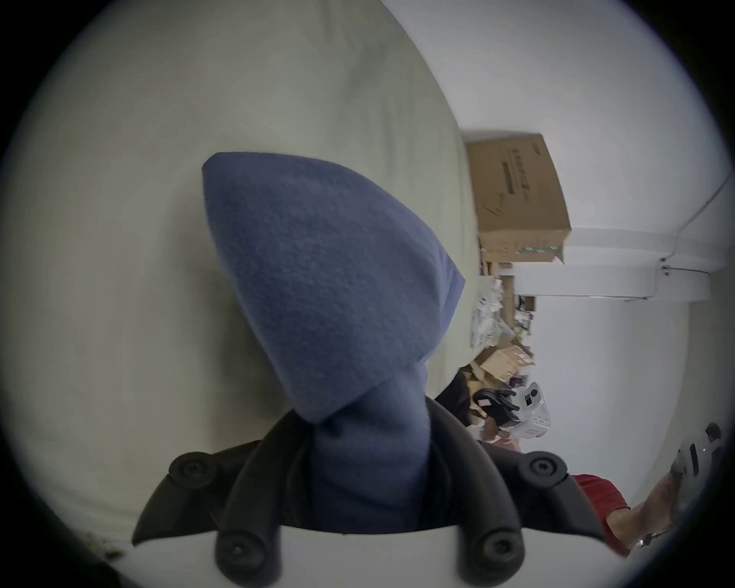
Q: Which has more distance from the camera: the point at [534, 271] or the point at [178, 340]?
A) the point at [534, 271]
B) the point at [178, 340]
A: A)
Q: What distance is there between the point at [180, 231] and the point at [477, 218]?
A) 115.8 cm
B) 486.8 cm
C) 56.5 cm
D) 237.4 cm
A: A)
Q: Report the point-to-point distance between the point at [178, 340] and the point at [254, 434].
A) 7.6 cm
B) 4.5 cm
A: A)
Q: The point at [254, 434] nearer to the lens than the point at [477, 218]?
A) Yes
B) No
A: A)
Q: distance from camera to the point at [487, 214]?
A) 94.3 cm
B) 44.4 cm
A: A)
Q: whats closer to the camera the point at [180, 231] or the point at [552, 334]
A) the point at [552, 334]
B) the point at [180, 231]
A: B)
